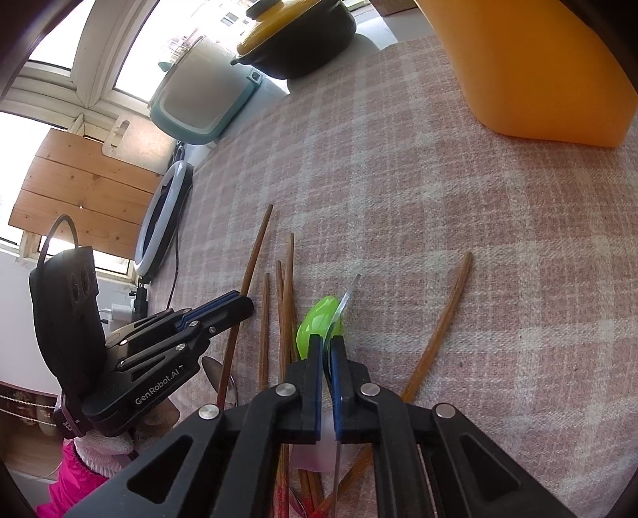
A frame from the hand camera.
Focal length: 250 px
Range to the single chopstick at x=443, y=319? (in meters)

0.103

Distance of the fork at x=346, y=297 from the lens? (in meters)

0.140

What's the depth to point x=262, y=97? (in meters)

0.293

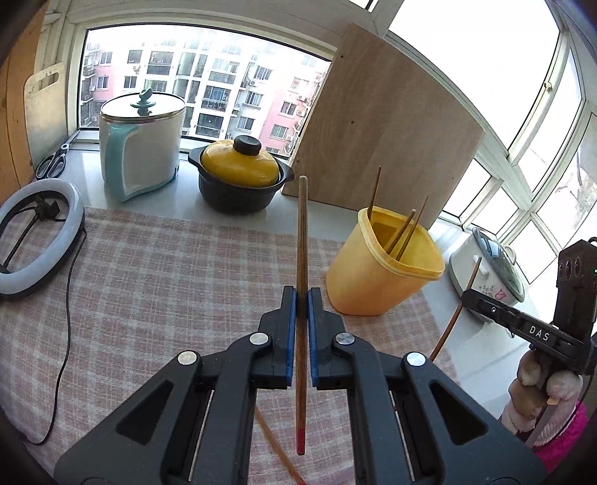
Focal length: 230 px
Range to the checked cloth at x=168, y=280? (in meters)

0.270

Distance of the yellow-lidded black pot at x=239, y=175 from the lens? (in meters)

0.355

What's the depth to point x=267, y=178? (in meters)

0.385

